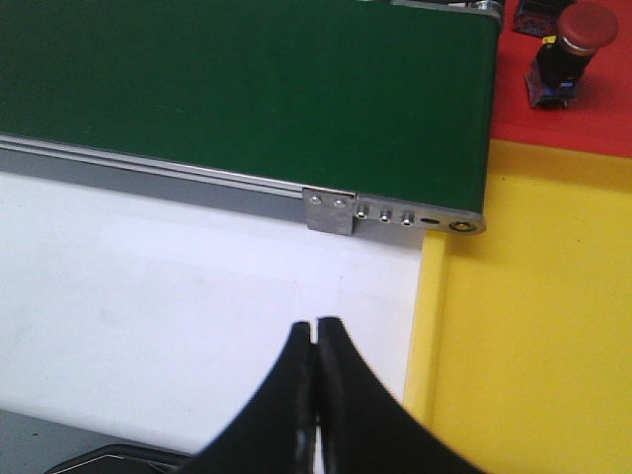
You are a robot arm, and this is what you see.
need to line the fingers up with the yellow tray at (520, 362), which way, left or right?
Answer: right
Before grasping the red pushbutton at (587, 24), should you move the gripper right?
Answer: yes
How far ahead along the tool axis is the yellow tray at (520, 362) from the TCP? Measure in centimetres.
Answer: 16.5 centimetres
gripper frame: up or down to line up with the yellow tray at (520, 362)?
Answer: down
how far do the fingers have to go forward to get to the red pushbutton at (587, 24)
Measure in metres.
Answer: 0.239 metres
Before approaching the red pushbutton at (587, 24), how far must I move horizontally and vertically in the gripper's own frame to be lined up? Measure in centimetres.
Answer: right: 17.5 centimetres / up: 8.3 centimetres
